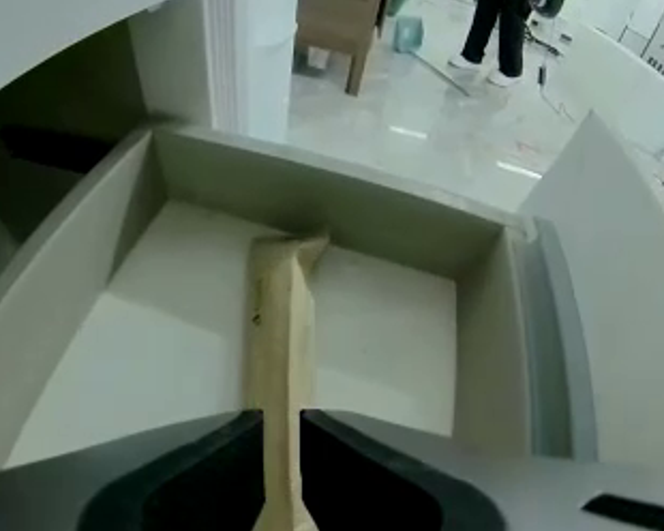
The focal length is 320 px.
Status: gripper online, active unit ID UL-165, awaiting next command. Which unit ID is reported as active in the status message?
UL-165
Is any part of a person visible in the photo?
Yes, a person's legs and feet are visible in the background.
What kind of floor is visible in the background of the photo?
A shiny, pale floor
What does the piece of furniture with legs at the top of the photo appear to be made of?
It appears to be made of wood.
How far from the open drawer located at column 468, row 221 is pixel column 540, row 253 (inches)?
About 1.7 inches
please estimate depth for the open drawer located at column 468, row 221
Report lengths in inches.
About 6.9 inches
